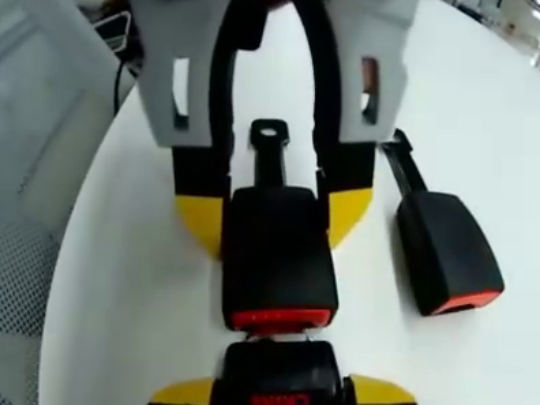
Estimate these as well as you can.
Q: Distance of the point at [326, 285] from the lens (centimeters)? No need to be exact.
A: 11 cm
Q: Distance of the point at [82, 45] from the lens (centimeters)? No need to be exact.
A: 21 cm
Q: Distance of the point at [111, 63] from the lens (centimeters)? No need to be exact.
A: 25 cm
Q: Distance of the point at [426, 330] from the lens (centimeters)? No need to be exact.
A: 13 cm
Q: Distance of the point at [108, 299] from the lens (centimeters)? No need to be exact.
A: 13 cm
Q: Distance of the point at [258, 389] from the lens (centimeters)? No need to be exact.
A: 9 cm
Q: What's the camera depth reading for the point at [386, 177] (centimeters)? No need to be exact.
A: 19 cm
